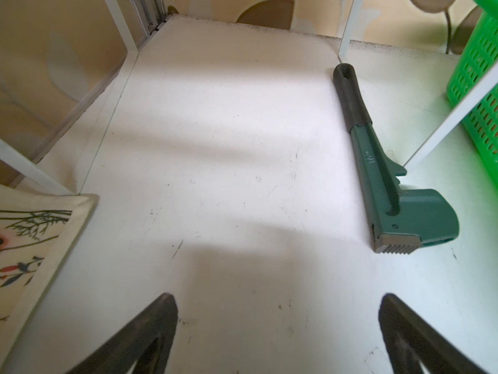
**If you push the green wrench at (387, 181) sideways from its right side, as seen from the camera, does it move toward the gripper or away from the gripper?**
Toward the gripper

**Dragging a cursor across the photo from the right edge to the left edge, which would it pass first, the green wrench at (387, 181) or the shelf leg at (485, 84)?**
The shelf leg

**Seen through the front of a slide of this image, which side holds the shelf leg at (485, 84), right or left?**
Right

**With a gradient filter shading the upper part of the frame, which of the shelf leg at (485, 84) or the green wrench at (387, 181) receives heavier shading?**
The shelf leg

